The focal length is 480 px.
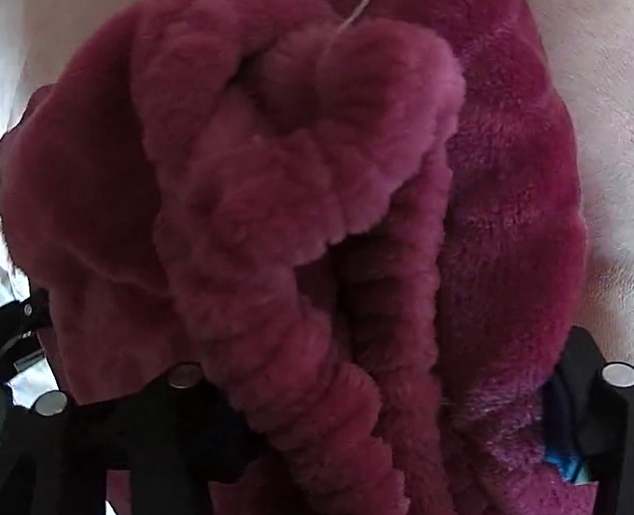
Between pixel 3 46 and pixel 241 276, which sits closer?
pixel 241 276

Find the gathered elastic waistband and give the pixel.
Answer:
(280, 154)

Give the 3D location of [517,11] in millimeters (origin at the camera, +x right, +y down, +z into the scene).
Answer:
(37, -45, 75)

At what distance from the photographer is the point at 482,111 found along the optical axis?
0.08m

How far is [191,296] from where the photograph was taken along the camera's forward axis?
0.234 ft

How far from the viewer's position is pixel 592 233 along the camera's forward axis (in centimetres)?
9.4

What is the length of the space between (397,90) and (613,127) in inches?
2.26

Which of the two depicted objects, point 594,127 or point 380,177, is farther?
point 594,127

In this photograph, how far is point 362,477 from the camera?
7.4 cm

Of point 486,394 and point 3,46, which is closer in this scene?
point 486,394

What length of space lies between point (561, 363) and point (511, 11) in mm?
68

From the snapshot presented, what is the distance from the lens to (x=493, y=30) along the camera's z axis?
2.94 inches

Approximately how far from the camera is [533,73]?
7.5 centimetres

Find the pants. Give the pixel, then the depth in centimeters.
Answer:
(503, 92), 7.6 centimeters

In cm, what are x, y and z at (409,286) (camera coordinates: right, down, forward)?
(1.5, 0.5, 7.8)

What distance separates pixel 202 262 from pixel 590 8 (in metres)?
0.09

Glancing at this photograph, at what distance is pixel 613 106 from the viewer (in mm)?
82

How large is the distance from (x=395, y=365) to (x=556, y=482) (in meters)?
0.05

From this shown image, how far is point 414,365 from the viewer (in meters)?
0.08
